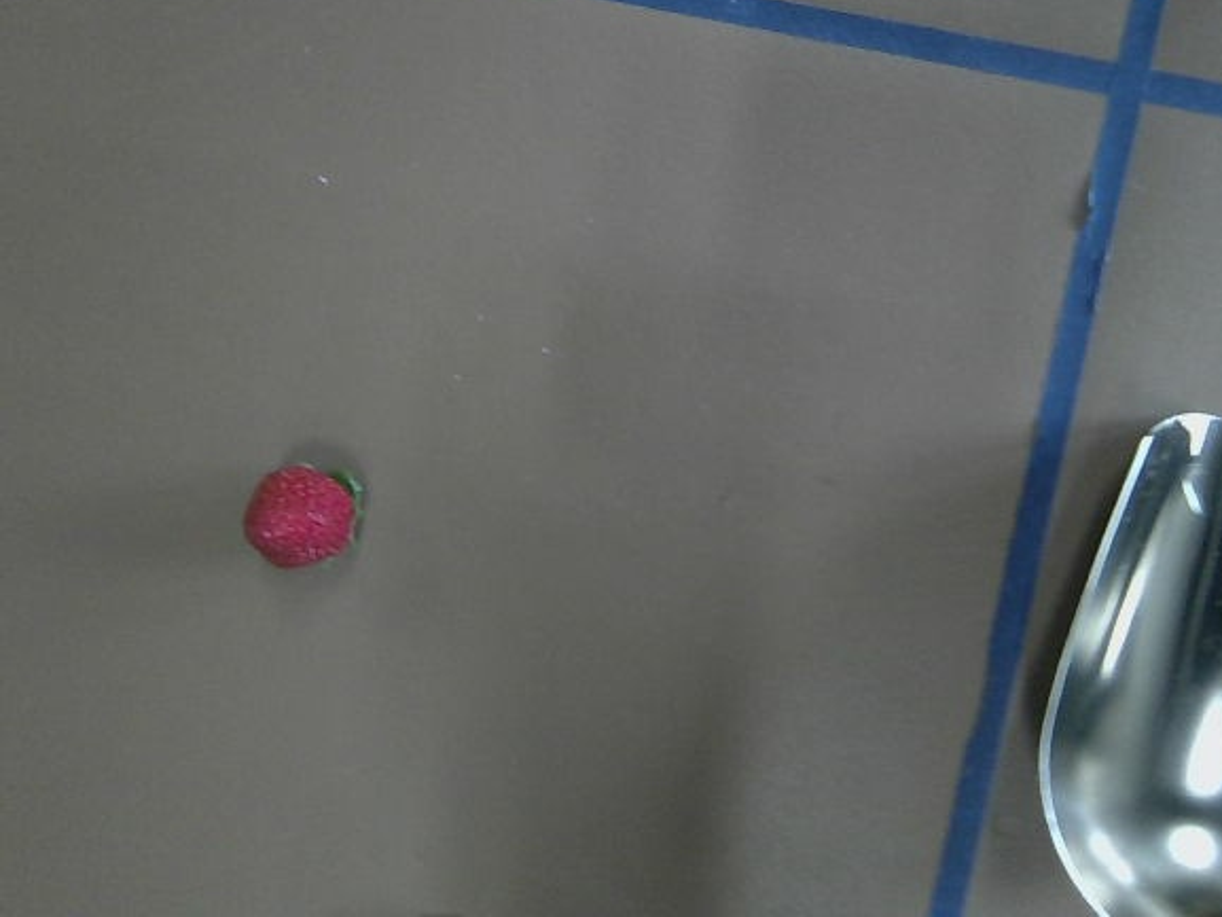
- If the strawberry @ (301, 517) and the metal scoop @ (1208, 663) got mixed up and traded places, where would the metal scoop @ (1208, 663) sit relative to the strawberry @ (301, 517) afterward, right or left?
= left
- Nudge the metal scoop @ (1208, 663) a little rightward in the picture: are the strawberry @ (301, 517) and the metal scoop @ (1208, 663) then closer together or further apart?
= further apart
